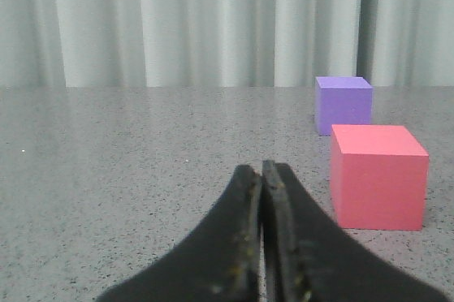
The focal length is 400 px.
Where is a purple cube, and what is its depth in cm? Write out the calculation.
Position in the image: (343, 97)
Opposite edges: (315, 105), (371, 107)
Span in pixels = √((371 − 315)² + (107 − 105)²) = 56 px
Actual span ≈ 6.5 cm
Distance from the camera = focal length × actual span / span in pixels = 400 × 6.5 / 56 = 46.4 cm
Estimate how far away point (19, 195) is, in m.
0.351
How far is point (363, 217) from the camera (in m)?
0.294
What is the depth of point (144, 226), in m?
0.300
